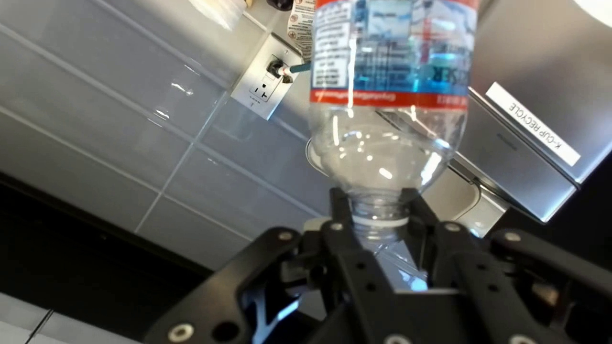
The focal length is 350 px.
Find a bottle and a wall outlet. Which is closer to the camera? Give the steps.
Bottle: at (394, 44), depth ≈ 13.0 cm
Wall outlet: at (260, 90), depth ≈ 53.5 cm
Comparison: 13.0 < 53.5
Answer: bottle
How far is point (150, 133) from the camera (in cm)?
53.4
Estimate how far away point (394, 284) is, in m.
0.72
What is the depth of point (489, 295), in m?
0.09
